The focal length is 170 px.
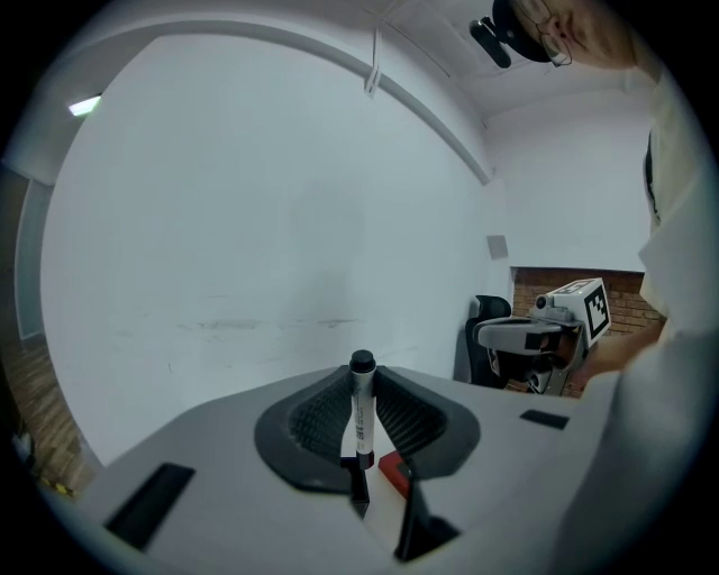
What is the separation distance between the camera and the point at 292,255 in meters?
0.413

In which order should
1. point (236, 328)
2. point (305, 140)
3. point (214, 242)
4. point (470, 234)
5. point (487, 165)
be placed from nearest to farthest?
point (214, 242), point (236, 328), point (305, 140), point (470, 234), point (487, 165)

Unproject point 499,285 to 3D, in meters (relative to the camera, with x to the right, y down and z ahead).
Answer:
(1.123, 0.004, 1.140)

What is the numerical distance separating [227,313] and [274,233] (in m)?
0.226

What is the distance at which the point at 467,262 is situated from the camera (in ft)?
3.060

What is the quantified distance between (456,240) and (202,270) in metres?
1.062

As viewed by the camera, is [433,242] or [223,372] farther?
[433,242]

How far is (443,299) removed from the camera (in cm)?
79.2

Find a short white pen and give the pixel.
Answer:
(362, 410)

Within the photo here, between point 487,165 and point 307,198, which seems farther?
point 487,165

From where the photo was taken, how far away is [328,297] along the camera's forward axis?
1.556ft

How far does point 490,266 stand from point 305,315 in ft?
4.723

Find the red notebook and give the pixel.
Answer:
(390, 473)

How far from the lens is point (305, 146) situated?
15.41 inches

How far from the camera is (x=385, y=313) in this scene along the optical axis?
59.4cm

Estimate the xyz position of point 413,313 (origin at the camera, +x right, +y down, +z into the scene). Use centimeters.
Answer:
(22.4, 11.9, 67.7)

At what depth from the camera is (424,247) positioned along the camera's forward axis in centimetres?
68.8

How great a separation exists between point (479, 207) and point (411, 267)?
935mm

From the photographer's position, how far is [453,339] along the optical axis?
2.920 feet
